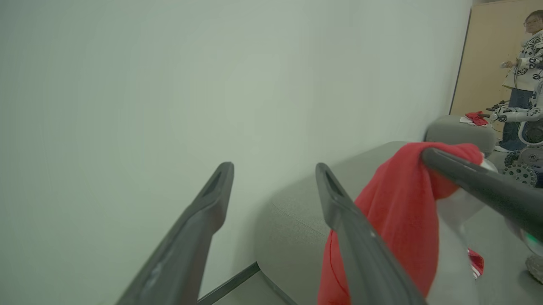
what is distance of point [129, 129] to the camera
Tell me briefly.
The camera sees point [129, 129] at a depth of 38.5 cm.

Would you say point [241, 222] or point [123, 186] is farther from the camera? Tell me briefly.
Of point [241, 222] and point [123, 186], the more distant from the viewpoint is point [241, 222].

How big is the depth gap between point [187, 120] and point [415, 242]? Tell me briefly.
Depth-wise, point [187, 120] exceeds point [415, 242] by 33.0 cm.

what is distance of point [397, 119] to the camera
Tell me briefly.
The distance between the lens and point [397, 119] is 121.2 cm.

